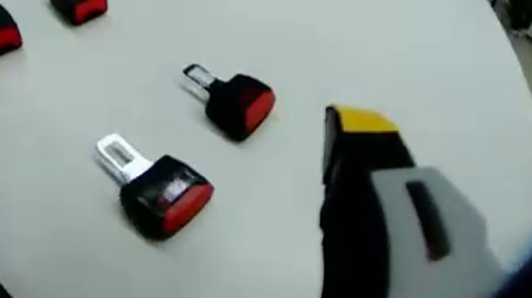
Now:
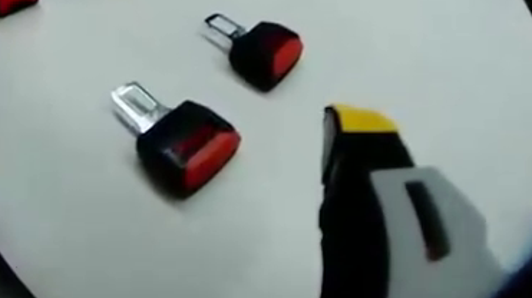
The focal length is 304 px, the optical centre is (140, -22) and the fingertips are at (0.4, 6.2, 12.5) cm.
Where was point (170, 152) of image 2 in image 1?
[150, 201]
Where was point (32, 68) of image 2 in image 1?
[19, 114]
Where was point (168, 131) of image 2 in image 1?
[149, 182]
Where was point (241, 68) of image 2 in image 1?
[217, 118]
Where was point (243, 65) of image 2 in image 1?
[218, 116]
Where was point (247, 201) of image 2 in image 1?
[220, 242]
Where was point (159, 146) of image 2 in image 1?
[141, 196]
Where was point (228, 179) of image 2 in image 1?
[203, 224]
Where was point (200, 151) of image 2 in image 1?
[177, 201]
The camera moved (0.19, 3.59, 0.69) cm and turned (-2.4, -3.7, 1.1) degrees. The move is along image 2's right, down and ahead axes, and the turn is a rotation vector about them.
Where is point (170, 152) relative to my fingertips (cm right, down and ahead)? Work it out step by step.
Same point in image 1: (150, 201)
Lens distortion: too large to triangulate
Depth by eye ≈ 13.9 cm
Right of the camera ≈ 1.6 cm
Down from the camera ≈ 9.1 cm
Offset = (right, down, depth) - fingertips = (1.6, 9.1, 13.9) - (0.4, 6.2, 12.5) = (1.2, 2.9, 1.4) cm
Between the fingers? no
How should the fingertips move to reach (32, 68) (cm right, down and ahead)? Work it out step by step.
Same point in image 1: (19, 114)
Lens distortion: too large to triangulate
Depth by eye ≈ 22.8 cm
Right of the camera ≈ -8.8 cm
Down from the camera ≈ 7.3 cm
Offset = (right, down, depth) - fingertips = (-8.8, 7.3, 22.8) - (0.4, 6.2, 12.5) = (-9.2, 1.1, 10.3) cm
Between the fingers? no
